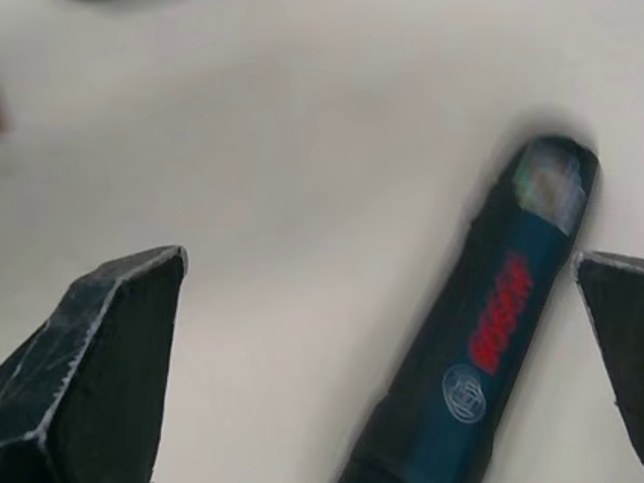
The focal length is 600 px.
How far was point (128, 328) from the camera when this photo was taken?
0.078 meters

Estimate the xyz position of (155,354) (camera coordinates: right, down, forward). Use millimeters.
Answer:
(-24, 16, 90)

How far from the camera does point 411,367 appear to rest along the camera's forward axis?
18.3cm

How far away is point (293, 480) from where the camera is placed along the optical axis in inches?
7.02

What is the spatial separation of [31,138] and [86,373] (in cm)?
18.8

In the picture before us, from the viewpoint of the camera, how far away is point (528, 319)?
0.180 metres

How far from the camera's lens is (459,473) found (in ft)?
0.556

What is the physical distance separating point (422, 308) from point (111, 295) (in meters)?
0.131

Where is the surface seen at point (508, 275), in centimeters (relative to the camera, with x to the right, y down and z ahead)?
(5.7, 1.0, 18.4)

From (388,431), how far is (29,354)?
0.127 m

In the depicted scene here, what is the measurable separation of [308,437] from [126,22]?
0.176 m

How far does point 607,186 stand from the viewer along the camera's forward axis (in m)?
0.192

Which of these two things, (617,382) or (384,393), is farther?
(384,393)

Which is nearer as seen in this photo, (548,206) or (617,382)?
(617,382)

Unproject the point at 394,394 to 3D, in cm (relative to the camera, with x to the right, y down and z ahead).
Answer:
(2.2, 4.5, 18.1)

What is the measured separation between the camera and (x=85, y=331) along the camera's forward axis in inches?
2.75

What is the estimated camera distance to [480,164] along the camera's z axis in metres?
0.204

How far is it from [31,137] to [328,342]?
13.6 centimetres

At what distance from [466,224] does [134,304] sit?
14.0 centimetres

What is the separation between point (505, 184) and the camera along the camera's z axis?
0.198 metres

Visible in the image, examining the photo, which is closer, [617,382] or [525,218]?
[617,382]
